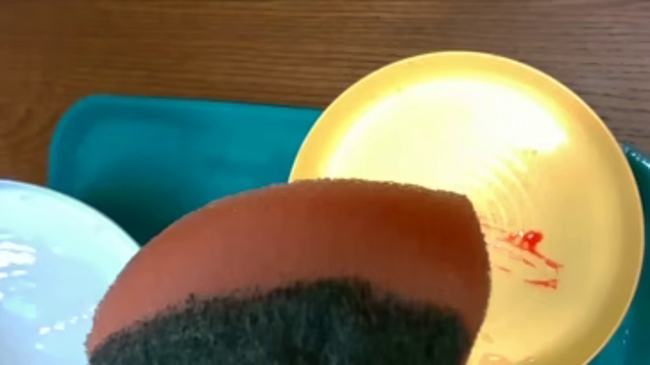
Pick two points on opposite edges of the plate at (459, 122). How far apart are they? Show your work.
Real size ≈ 17.7 cm
Edges: (388, 65), (591, 358)
Size in pixels = √((591 - 388)² + (358 - 65)²) = 356 px
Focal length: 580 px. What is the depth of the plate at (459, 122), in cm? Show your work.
Distance from the camera = focal length × real size / size in pixels = 580 × 17.7 / 356 = 28.8 cm
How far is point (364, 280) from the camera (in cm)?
6.9
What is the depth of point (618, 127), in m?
0.291
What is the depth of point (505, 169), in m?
0.297
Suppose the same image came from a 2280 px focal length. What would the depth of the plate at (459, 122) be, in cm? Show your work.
Distance from the camera = focal length × real size / size in pixels = 2280 × 17.7 / 356 = 113.4 cm
